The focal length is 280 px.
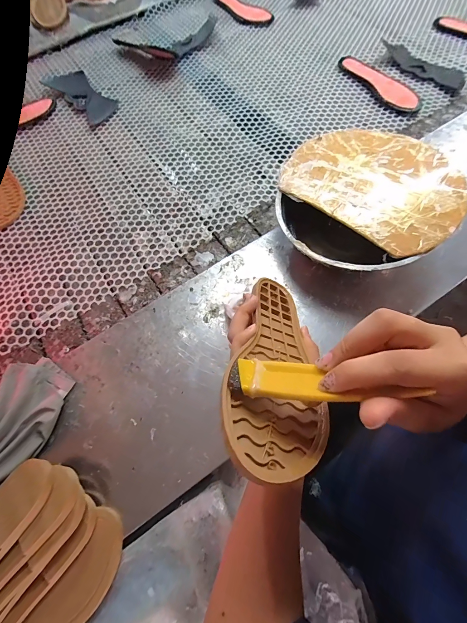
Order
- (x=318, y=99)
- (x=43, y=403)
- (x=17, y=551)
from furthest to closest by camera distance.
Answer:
(x=318, y=99) > (x=43, y=403) > (x=17, y=551)

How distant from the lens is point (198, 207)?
514 mm

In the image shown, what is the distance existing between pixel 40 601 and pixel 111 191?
58.5 centimetres

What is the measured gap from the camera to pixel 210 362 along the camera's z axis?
371 mm

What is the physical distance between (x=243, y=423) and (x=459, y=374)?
0.129 meters

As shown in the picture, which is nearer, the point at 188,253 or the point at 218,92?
the point at 188,253

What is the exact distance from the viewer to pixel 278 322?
1.005 ft

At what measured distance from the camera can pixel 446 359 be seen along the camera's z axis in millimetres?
155

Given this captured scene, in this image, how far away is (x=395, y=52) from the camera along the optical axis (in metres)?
0.654

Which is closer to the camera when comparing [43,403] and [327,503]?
[43,403]

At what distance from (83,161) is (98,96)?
0.204 meters

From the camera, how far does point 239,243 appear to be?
18.91 inches

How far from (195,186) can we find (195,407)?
410 millimetres

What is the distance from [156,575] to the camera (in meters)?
0.282

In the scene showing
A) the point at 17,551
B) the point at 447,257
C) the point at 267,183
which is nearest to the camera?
the point at 17,551

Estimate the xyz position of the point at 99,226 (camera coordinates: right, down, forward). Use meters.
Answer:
(-0.243, -0.155, 0.505)

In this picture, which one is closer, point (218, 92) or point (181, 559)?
point (181, 559)

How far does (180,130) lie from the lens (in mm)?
602

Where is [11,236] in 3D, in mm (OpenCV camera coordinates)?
(-412, -140, 514)

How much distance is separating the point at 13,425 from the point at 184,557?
9.92 inches

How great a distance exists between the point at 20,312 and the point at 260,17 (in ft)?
3.070

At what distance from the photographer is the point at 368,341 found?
16.7 cm

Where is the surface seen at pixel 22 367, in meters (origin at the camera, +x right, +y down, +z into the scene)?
(-0.281, 0.075, 0.371)
